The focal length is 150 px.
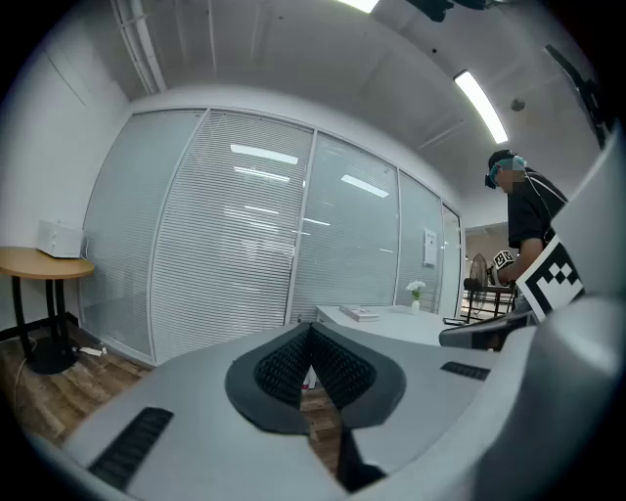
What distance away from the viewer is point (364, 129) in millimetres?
1418

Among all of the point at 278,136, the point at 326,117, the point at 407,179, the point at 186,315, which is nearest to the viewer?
the point at 186,315

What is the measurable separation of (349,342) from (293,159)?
1.320 metres

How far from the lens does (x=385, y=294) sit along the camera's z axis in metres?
1.271

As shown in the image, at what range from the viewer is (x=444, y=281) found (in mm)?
1663

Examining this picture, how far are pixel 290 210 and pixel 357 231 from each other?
59.0cm

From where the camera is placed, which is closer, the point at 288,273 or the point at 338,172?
the point at 288,273

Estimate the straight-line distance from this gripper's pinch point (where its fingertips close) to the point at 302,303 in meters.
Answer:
0.986

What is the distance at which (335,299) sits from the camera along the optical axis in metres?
1.112

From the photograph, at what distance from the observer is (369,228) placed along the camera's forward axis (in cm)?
126.9

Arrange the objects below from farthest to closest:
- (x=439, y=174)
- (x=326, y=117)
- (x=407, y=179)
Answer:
(x=439, y=174), (x=407, y=179), (x=326, y=117)

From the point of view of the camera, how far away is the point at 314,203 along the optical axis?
112.7cm

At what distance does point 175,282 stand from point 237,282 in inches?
17.04

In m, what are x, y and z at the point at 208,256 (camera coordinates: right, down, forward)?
(-0.677, 0.042, 0.855)

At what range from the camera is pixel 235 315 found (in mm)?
876

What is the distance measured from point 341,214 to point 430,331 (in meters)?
1.014

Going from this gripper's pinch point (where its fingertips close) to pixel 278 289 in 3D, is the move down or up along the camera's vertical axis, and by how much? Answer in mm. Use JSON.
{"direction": "down", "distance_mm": 215}

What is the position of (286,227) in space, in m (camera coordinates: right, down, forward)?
(-0.186, -0.166, 1.043)

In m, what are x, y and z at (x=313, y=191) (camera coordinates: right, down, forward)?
(0.012, -0.476, 1.134)

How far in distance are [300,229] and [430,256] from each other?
166.8 centimetres

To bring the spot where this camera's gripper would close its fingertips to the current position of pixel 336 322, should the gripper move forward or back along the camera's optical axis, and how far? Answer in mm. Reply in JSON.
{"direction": "forward", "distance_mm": 640}

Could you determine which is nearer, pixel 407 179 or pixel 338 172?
pixel 338 172

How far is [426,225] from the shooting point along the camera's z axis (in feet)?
5.213

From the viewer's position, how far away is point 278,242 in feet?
3.334

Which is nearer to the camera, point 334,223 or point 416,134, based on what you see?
point 334,223

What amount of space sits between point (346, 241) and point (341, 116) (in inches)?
58.12

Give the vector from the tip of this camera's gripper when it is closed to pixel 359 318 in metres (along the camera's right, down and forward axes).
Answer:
(0.264, 0.337, 0.670)
